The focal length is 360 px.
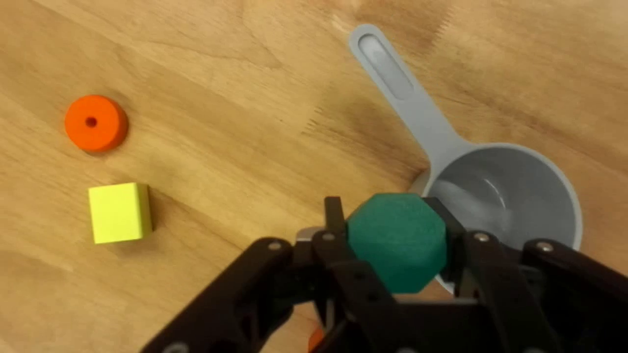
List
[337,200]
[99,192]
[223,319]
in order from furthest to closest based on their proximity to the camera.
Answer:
[99,192] > [337,200] > [223,319]

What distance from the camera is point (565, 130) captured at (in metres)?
0.246

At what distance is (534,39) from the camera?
24.6 centimetres

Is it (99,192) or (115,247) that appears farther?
(115,247)

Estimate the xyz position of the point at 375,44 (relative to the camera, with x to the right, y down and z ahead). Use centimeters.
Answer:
(3.1, -7.0, 18.8)

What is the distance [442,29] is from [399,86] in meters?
0.092

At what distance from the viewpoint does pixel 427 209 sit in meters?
0.140

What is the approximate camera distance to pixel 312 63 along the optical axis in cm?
24.4

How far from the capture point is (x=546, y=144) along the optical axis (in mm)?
246

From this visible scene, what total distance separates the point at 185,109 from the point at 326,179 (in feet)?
0.349

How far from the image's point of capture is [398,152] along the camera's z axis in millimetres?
245

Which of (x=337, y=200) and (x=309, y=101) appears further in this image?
(x=309, y=101)

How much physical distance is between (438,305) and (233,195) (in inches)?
6.85

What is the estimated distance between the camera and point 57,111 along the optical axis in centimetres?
24.2

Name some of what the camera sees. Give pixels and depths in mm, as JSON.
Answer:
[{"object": "yellow cube", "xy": [115, 213], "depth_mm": 215}, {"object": "gray pot", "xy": [564, 184], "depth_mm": 182}, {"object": "green block", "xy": [398, 242], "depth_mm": 133}, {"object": "orange disc", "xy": [96, 123], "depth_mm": 240}]

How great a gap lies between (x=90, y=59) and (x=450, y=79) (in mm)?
244

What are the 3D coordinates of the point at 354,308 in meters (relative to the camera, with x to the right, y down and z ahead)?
(0.009, 0.030, 0.085)

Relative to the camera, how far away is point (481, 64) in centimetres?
24.6
